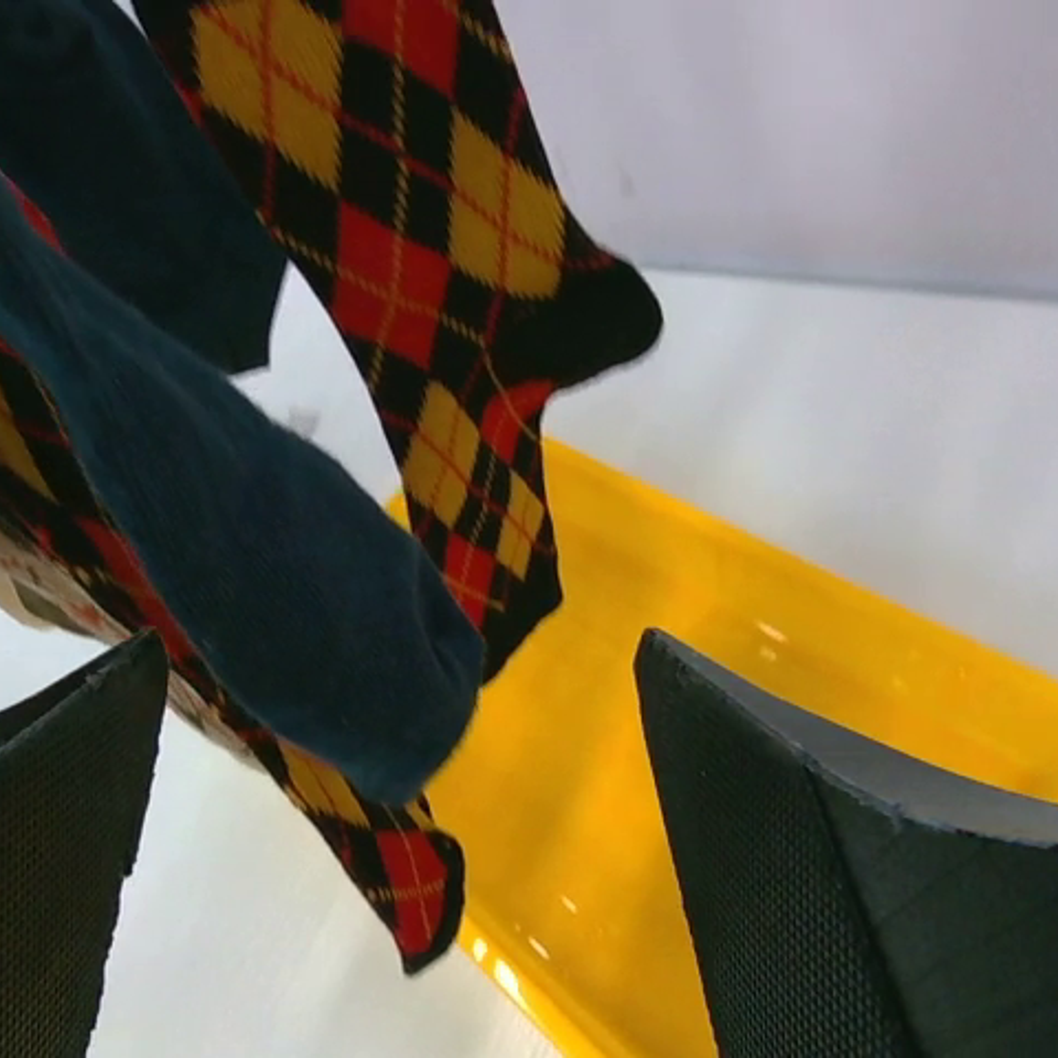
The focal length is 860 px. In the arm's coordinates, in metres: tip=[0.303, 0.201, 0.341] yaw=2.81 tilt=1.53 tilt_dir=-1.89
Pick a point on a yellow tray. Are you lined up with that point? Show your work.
Yellow tray: at (576, 926)
Spot straight below the gripper: (659, 986)
Offset right in the picture ≈ -0.034 m
Offset up in the picture ≈ 0.029 m
Picture right, in the arm's axes = (cos(yaw), sin(yaw)) = (cos(2.81), sin(2.81)) = (-0.946, 0.326)
Picture up, in the arm's axes = (-sin(yaw), cos(yaw)) = (-0.326, -0.946)
Move = offset right × picture right + offset up × picture up = -0.034 × (-0.946, 0.326) + 0.029 × (-0.326, -0.946) = (0.023, -0.039) m
New position = tip + move = (0.303, 0.201) + (0.023, -0.039) = (0.326, 0.162) m
Distance to move = √(0.023² + (-0.039)²) = 0.045 m
Lined up (within 0.02 m)? 0.045 ≥ 0.02, so no
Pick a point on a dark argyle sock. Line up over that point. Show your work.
Dark argyle sock: at (371, 122)
Spot straight below the gripper: (659, 986)
Offset right in the picture ≈ 0.006 m, ignoring height (the point only appears left of the landing spot because of the viewpoint)
Offset up in the picture ≈ 0.125 m
Picture right, in the arm's axes = (cos(yaw), sin(yaw)) = (cos(2.81), sin(2.81)) = (-0.946, 0.326)
Picture up, in the arm's axes = (-sin(yaw), cos(yaw)) = (-0.326, -0.946)
Move = offset right × picture right + offset up × picture up = 0.006 × (-0.946, 0.326) + 0.125 × (-0.326, -0.946) = (-0.046, -0.116) m
New position = tip + move = (0.303, 0.201) + (-0.046, -0.116) = (0.257, 0.085) m
Distance to move = √((-0.046)² + (-0.116)²) = 0.125 m
Lined up already (within 0.02 m)? 0.125 ≥ 0.02, so no
